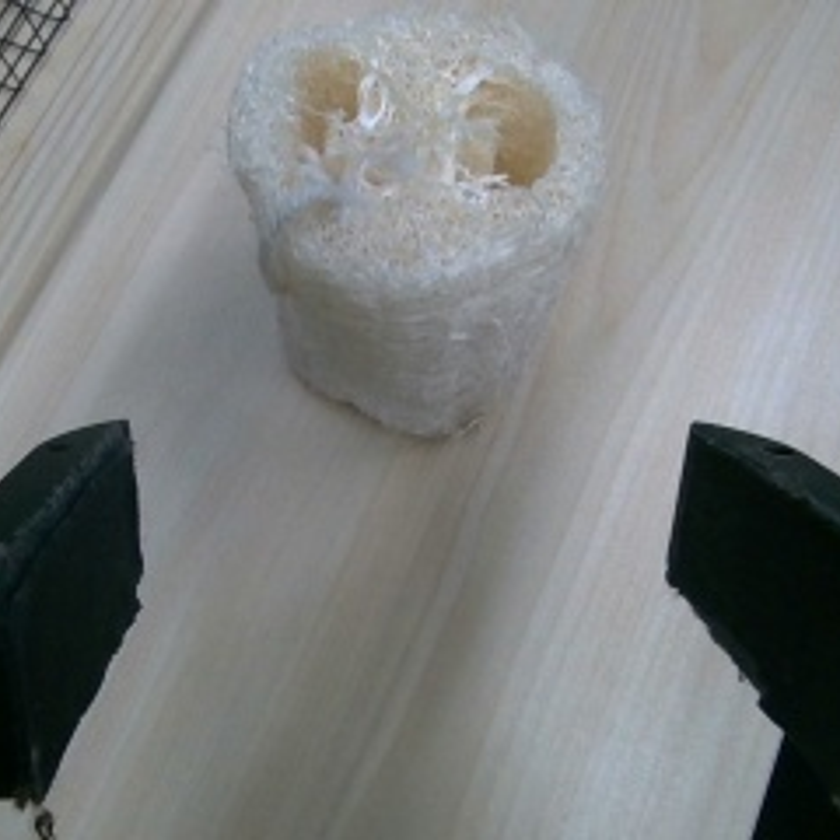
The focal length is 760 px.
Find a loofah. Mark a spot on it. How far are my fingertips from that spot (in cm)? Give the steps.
Where the fingertips would meet: at (404, 471), depth ≈ 11.4 cm
Loofah: at (414, 211), depth ≈ 11.4 cm
Forward = object depth - fingertip depth = 11.4 - 11.4 = 0.0 cm
Right of the fingertips ≈ 0.2 cm
Down from the fingertips ≈ -3.9 cm
Total distance = √(forward² + right² + down²) = √(0.0² + 0.2² + (-3.9)²) = 3.9 cm
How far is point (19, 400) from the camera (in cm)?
19.5
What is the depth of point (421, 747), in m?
0.172
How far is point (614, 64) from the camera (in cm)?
21.2
